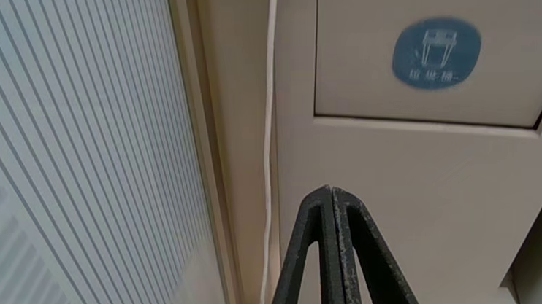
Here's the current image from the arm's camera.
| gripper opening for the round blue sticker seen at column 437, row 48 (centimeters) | 10.1 |
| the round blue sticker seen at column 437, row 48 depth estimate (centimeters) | 56.6 |
